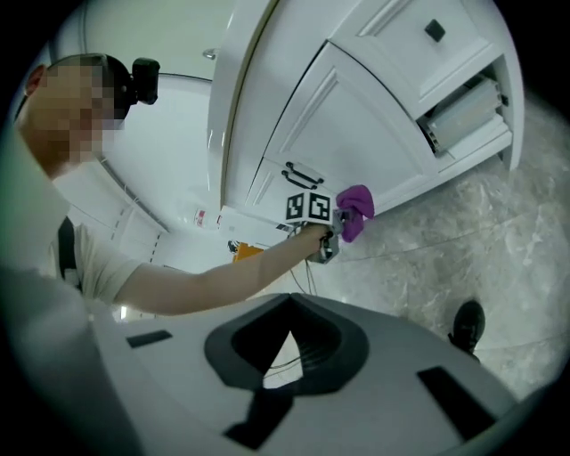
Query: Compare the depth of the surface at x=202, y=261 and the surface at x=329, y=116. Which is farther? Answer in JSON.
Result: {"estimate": "surface at x=202, y=261"}
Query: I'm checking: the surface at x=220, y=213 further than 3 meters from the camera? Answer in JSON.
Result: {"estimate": false}
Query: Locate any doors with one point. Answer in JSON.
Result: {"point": [356, 126]}
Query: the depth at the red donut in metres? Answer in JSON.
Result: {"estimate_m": null}
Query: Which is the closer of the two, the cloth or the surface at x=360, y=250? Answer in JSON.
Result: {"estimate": "cloth"}
